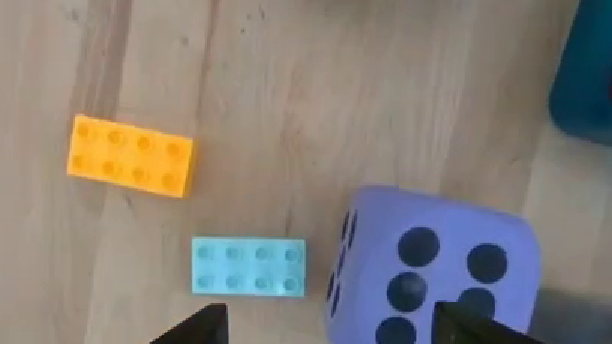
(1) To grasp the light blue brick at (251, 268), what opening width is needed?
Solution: 32 millimeters
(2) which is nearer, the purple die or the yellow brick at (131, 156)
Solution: the purple die
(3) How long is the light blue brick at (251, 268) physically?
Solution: 63 millimeters
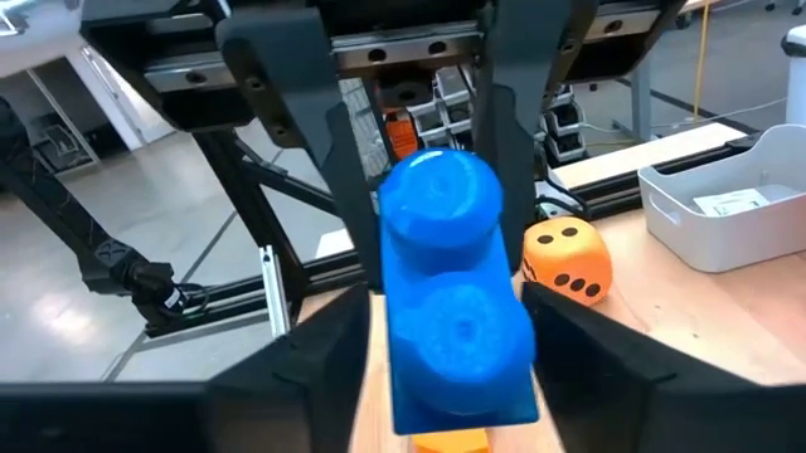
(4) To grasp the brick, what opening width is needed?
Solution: 27 millimeters
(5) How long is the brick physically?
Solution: 59 millimeters
